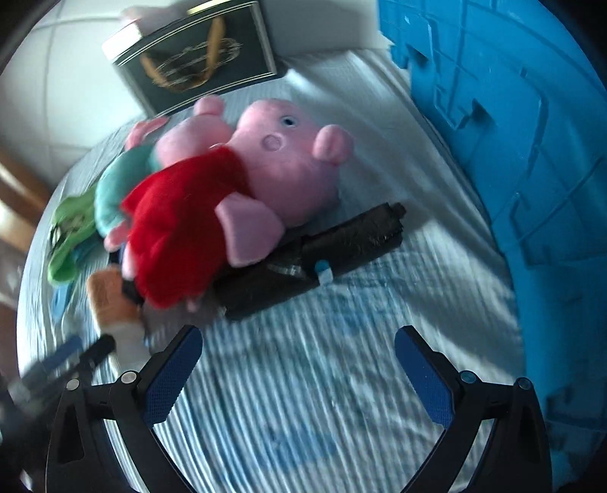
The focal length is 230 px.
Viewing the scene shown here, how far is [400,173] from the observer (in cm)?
22.1

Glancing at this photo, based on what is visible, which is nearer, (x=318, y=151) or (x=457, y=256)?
(x=318, y=151)

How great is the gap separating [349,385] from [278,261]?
107 millimetres

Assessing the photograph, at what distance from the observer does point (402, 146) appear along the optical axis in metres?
0.234

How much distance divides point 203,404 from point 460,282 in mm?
247

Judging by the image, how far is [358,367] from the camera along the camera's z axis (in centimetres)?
15.9

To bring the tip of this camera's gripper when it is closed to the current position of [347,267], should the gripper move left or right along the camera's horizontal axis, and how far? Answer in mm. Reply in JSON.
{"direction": "right", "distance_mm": 33}

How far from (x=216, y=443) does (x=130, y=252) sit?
17.5 centimetres

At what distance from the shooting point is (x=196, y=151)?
178 millimetres

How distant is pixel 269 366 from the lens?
17.1 cm

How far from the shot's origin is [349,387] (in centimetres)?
15.3

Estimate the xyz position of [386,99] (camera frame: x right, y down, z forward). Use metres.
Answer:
(0.124, -0.227, 0.273)

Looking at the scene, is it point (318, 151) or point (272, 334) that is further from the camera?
point (272, 334)

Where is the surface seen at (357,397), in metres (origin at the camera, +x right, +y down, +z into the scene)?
(0.042, 0.106, 0.148)

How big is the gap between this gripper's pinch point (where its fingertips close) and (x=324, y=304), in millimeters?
57

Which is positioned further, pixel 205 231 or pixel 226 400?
pixel 226 400

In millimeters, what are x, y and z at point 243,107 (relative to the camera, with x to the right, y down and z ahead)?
(-93, -238, 316)

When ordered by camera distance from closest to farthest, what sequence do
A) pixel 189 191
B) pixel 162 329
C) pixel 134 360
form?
pixel 189 191
pixel 134 360
pixel 162 329

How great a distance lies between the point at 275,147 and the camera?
154 millimetres

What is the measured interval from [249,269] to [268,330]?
53 mm

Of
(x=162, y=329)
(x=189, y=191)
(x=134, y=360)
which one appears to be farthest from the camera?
(x=162, y=329)

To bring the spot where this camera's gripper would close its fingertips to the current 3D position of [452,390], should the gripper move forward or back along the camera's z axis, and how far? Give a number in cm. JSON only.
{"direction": "back", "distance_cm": 7.2}

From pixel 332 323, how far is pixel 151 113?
18.81 inches

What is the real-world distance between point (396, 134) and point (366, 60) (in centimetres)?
24.6

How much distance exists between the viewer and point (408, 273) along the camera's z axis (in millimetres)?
180

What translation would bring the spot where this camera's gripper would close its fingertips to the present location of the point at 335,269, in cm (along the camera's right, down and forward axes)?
(2.3, -2.6, 3.7)

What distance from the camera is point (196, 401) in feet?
0.542
